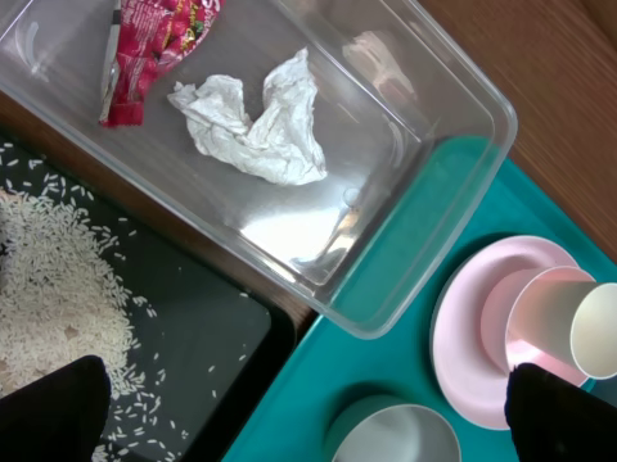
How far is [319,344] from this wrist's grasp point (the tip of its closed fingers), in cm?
26.6

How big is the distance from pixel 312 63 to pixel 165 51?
11.6 centimetres

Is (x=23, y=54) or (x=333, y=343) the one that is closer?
(x=23, y=54)

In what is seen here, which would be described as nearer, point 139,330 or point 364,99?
point 139,330

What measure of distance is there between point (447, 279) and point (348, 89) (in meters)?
0.193

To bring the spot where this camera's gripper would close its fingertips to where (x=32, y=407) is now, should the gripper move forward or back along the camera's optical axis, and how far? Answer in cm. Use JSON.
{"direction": "back", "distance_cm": 2.5}

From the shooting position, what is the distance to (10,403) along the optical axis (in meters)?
0.069

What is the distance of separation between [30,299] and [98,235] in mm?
62

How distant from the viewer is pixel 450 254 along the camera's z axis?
1.270ft

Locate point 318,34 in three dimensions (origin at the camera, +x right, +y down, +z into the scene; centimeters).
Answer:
(0.8, -15.8, 33.5)

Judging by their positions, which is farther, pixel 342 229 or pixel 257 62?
pixel 342 229

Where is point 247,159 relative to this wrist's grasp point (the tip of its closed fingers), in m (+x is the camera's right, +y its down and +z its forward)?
(-0.042, -0.084, 0.199)

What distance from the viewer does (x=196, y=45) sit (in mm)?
290

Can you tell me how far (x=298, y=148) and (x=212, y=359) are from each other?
0.178 m

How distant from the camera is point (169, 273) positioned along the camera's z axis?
1.034ft

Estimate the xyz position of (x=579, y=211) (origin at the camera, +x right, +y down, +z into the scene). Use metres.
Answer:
(0.285, -0.021, 0.435)

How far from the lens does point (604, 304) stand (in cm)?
32.5

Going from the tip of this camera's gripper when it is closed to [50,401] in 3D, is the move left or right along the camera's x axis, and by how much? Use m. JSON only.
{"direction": "left", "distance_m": 0.046}

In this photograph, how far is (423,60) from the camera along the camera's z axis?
28.0 cm

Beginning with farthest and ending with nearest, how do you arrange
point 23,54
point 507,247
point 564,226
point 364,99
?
point 564,226, point 507,247, point 364,99, point 23,54

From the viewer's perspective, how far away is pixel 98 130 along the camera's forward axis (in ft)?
0.969

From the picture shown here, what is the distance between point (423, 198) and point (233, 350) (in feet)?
0.640

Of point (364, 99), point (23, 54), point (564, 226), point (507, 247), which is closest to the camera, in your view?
point (23, 54)

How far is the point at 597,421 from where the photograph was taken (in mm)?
67

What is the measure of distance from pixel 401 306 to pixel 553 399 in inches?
7.10

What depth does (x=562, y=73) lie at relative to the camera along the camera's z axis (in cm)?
41.8

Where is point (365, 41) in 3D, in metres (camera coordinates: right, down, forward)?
(0.043, -0.144, 0.316)
